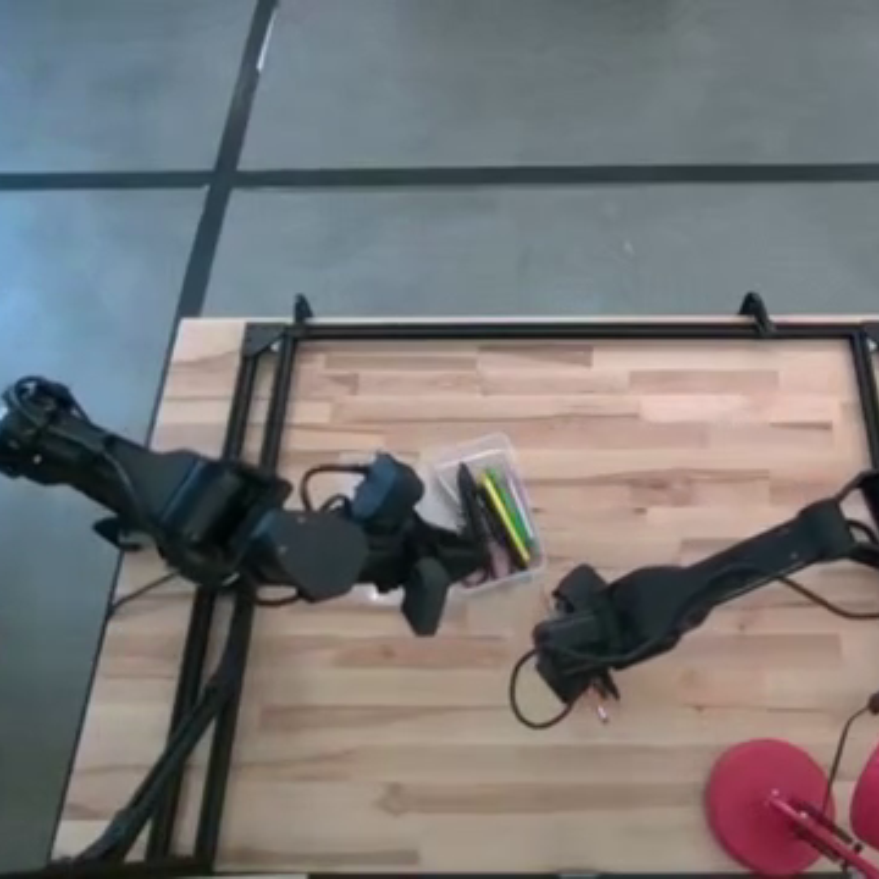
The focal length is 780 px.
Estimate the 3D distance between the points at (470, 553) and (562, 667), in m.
0.177
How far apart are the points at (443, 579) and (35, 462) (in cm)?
41.0
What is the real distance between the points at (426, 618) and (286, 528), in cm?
13.3
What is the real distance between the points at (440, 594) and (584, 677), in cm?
34.3
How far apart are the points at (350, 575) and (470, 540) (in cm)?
12.6
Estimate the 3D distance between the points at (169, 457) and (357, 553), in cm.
16.1
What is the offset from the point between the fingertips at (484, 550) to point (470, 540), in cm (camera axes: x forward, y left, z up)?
-0.1, 1.4, 0.9
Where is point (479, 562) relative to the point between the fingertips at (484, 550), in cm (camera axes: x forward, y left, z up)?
-2.1, 0.3, -0.8
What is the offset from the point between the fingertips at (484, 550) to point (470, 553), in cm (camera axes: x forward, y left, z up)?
-3.2, 1.0, 0.2
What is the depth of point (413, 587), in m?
0.605
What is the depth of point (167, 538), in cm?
57.4
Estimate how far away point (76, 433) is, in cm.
62.1
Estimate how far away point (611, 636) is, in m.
0.772
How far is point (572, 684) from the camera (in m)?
0.879
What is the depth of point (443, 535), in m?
0.711
